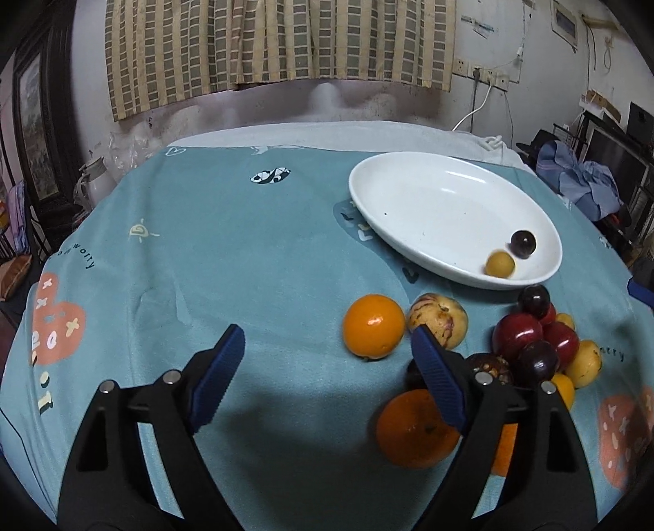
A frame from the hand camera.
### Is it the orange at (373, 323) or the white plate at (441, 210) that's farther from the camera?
The white plate.

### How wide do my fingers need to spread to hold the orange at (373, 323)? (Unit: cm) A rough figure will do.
4 centimetres.

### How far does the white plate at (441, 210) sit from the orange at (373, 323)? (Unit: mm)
190 millimetres.

